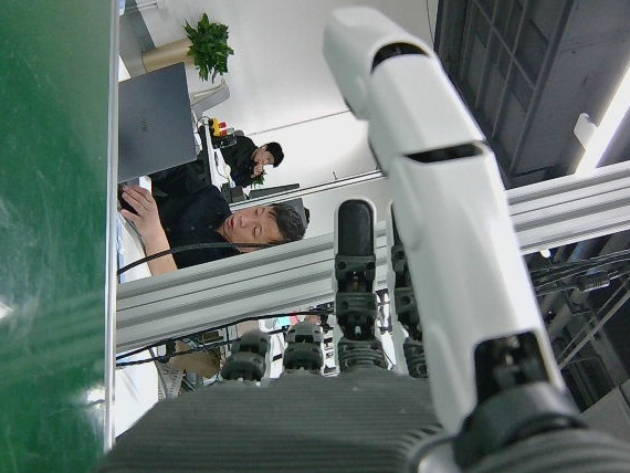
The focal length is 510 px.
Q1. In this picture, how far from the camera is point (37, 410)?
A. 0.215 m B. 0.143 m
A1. A

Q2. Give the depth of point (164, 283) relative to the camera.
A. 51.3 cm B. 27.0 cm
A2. A

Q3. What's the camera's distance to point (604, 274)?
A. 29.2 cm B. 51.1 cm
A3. B

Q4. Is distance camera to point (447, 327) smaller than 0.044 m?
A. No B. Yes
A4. A

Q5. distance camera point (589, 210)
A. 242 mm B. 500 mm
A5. B

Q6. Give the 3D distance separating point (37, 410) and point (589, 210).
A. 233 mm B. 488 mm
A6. B

